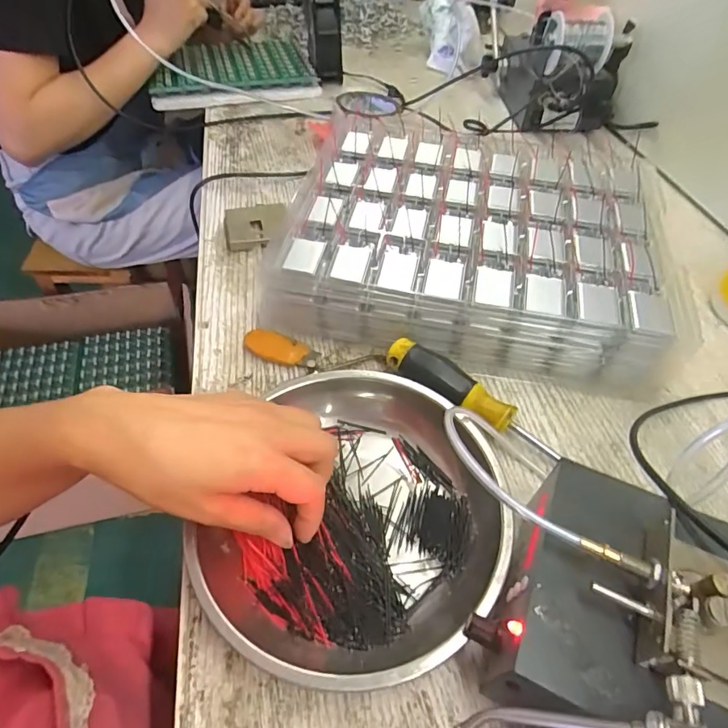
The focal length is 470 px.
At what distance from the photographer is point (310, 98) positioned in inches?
27.26

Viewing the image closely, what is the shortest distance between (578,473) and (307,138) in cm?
54.6

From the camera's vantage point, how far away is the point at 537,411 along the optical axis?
359mm

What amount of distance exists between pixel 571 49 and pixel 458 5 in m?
0.23

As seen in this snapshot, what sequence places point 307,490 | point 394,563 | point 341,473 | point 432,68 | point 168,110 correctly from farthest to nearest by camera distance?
point 432,68 > point 168,110 > point 341,473 > point 394,563 > point 307,490

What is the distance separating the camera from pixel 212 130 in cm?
62.2

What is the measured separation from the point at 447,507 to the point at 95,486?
89.3cm

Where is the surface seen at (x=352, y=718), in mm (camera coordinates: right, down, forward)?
(-6, 181, 238)

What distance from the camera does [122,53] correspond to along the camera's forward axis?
24.07 inches

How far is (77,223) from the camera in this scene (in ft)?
2.45

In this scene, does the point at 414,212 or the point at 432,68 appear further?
the point at 432,68

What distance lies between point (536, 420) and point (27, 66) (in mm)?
682

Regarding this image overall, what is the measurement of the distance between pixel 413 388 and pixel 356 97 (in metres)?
0.46

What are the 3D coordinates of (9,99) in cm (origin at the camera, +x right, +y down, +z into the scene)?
(-41.8, -31.1, 54.9)

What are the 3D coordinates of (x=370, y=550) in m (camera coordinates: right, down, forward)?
(0.004, 0.112, 0.280)

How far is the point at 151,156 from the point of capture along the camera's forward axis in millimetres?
814

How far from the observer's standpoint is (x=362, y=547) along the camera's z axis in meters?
0.28

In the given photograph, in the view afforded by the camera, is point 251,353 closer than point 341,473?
No

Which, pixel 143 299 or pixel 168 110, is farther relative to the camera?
pixel 143 299

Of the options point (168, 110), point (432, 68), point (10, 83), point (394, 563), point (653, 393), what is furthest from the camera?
point (432, 68)

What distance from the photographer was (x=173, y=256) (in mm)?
886

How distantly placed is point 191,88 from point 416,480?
64.0cm

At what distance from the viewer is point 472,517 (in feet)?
0.97
